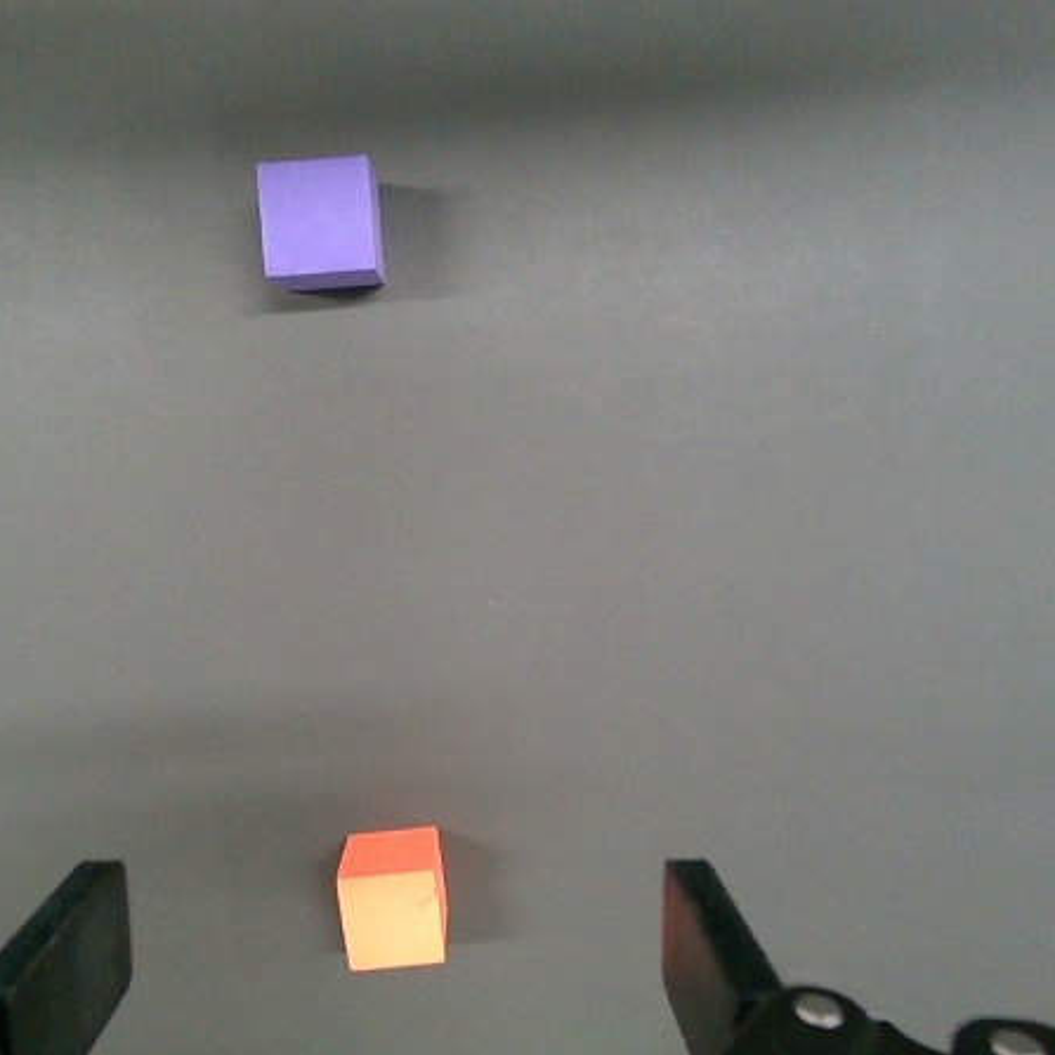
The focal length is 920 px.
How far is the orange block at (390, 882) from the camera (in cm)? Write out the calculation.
Real size ≈ 8.4 cm
Edge pixels: (385, 831), (399, 967)
Apparent size = √((399 - 385)² + (967 - 831)²) = 137 px
Depth = focal length × real size / apparent size = 920 × 8.4 / 137 = 56.4 cm
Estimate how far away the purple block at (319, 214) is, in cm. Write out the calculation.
Real size ≈ 6.8 cm
Edge pixels: (315, 158), (325, 288)
Apparent size = √((325 - 315)² + (288 - 158)²) = 130 px
Depth = focal length × real size / apparent size = 920 × 6.8 / 130 = 48.1 cm
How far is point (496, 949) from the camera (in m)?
0.625
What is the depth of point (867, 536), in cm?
57.3
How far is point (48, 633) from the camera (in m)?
0.599
